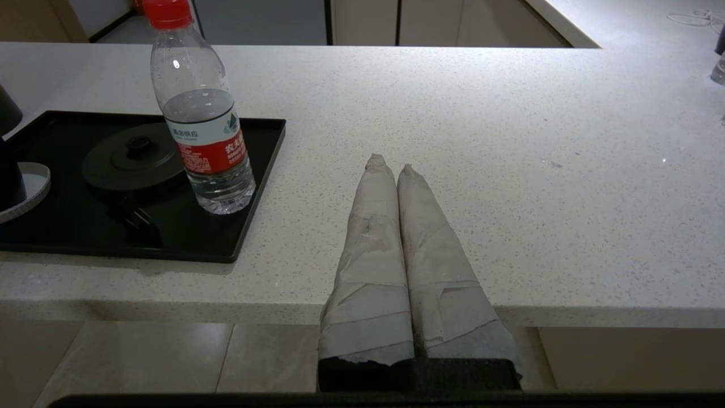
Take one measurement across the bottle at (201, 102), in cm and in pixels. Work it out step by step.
Actual span ~ 6.1 cm
Edges: (162, 113), (231, 94)
Span in pixels = sqrt((231 - 162)**2 + (113 - 94)**2) = 72 px
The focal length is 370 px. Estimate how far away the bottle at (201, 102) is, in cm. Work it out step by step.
Distance = focal length * actual span / span in pixels = 370 * 6.1 / 72 = 31.3 cm
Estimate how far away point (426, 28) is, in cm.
189.1
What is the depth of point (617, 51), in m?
0.75
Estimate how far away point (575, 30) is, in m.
0.87
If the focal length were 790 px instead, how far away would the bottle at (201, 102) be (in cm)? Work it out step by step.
Distance = focal length * actual span / span in pixels = 790 * 6.1 / 72 = 66.9 cm
